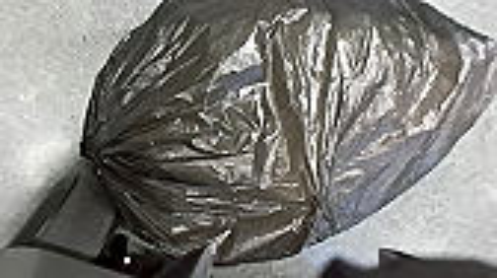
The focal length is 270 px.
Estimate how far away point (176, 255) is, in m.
0.24
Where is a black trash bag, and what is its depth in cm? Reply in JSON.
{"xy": [282, 107], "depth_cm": 18.0}
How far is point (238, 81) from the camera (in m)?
0.17
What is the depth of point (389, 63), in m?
0.19
